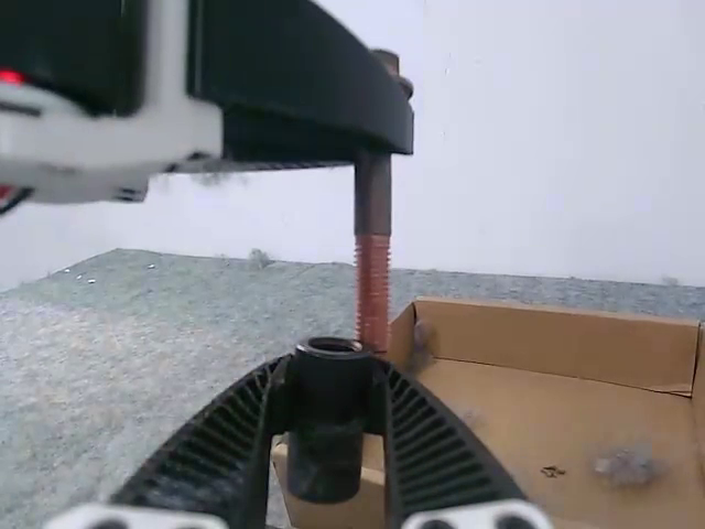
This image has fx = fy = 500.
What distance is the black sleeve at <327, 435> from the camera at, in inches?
That's 4.3 inches.
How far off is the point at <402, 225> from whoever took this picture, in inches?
Roughly 18.3 inches.
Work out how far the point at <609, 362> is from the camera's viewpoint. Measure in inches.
I'd estimate 10.6 inches.
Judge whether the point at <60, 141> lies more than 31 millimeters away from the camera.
yep
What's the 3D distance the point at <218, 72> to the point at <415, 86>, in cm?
They're about 36.6 centimeters apart.
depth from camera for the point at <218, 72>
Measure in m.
It's roughly 0.075 meters from the lens.
